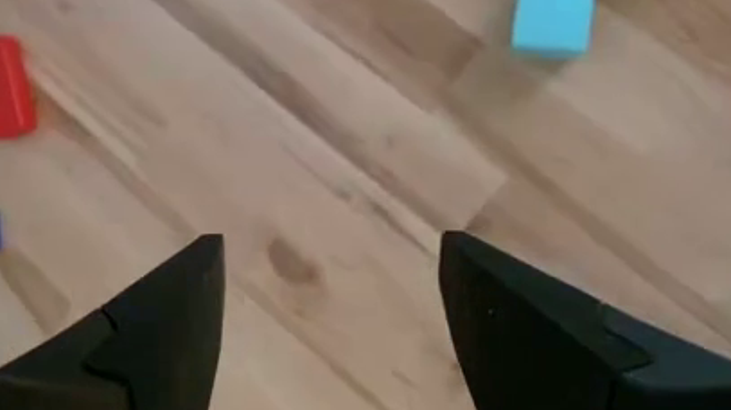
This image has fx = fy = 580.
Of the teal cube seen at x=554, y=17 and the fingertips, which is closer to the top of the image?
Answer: The teal cube seen at x=554, y=17
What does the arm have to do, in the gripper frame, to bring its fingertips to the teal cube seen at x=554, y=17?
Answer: Right by 105 mm, up by 24 mm, forward by 160 mm
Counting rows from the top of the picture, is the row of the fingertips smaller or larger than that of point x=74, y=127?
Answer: Larger
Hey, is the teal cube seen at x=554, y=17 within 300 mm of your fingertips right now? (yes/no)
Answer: Yes
